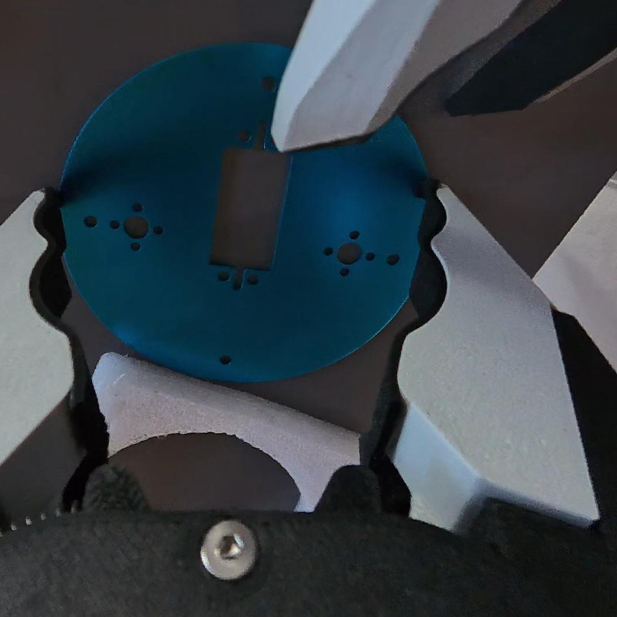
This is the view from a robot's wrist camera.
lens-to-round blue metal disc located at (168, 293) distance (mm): 156
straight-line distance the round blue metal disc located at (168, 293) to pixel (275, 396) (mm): 62
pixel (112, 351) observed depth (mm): 171
